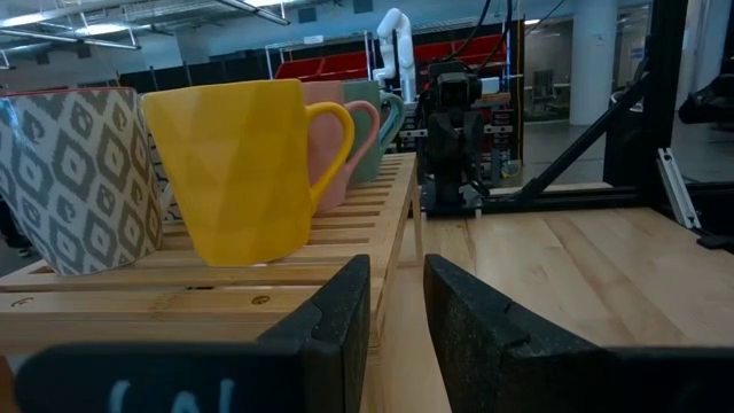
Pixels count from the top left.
Right now, the pink mug seen at 319,91 is 20 cm from the gripper tips.
Going by the hand-eye camera, the hand must shift toward the green mug seen at 360,91 up.
Lining up the fingers on the slatted wooden rack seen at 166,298 means moving them 11 cm left and 5 cm down.
The scene depth at the green mug seen at 360,91 is 34 cm.
The remaining forward travel before the fingers are even with the slatted wooden rack is 6 cm.
